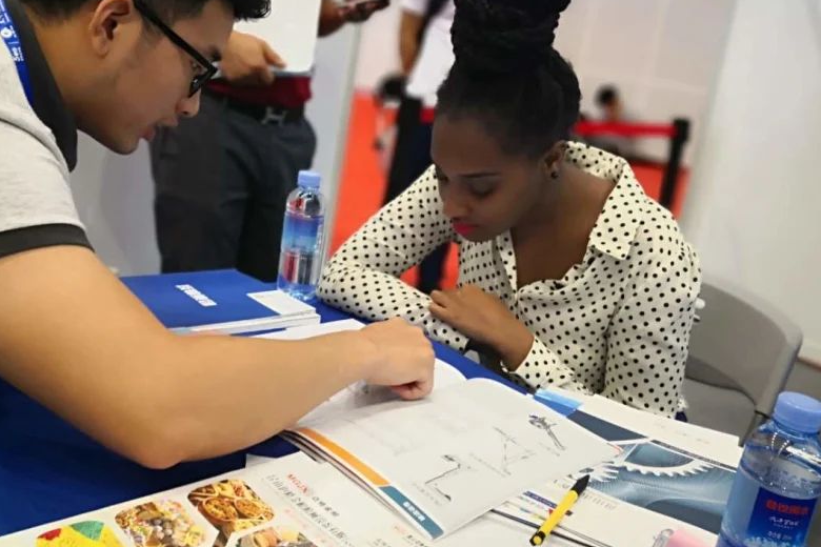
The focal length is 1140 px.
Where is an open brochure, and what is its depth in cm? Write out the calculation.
Position in the image: (451, 450)
Edges: (283, 434), (609, 448)
Apparent span = √((609 − 283)² + (448 − 434)²) = 326 px
Actual span ≈ 30.9 cm
Distance = focal length × actual span ÷ apparent span = 1140 × 30.9 ÷ 326 = 108.1 cm
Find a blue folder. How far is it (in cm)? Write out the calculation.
Position in the image: (219, 302)
Edges: (121, 279), (317, 315)
Apparent span = √((317 − 121)² + (315 − 279)²) = 199 px
Actual span ≈ 25.0 cm
Distance = focal length × actual span ÷ apparent span = 1140 × 25.0 ÷ 199 = 143.2 cm
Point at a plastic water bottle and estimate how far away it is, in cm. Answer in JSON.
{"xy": [777, 491], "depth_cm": 93.7}
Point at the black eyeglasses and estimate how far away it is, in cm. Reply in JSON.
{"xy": [172, 36], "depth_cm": 111.5}
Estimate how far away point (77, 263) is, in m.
0.938
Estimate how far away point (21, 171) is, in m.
0.943
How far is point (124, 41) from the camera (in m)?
1.102
